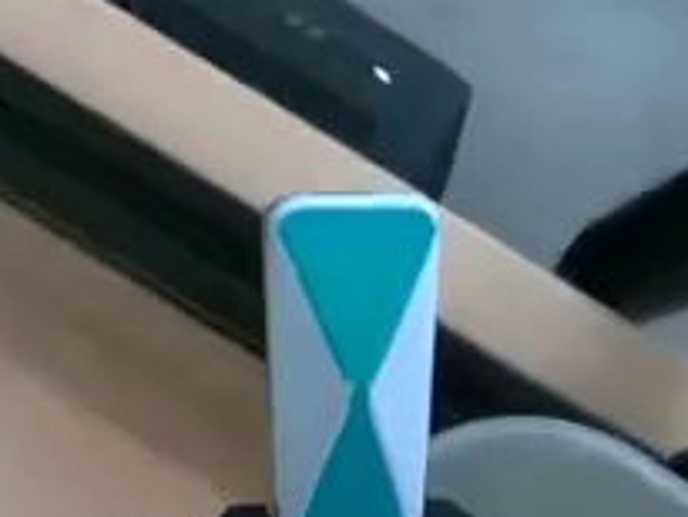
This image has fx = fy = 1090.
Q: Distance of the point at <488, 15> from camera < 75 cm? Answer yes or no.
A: no
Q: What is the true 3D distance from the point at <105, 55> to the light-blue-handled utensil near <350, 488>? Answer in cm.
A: approx. 13.3 cm
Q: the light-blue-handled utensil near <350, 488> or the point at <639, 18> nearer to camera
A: the light-blue-handled utensil near <350, 488>
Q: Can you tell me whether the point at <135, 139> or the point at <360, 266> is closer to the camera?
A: the point at <360, 266>
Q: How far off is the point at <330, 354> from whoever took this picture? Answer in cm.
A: approx. 8.6 cm
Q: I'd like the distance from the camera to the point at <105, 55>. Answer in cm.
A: approx. 20.0 cm
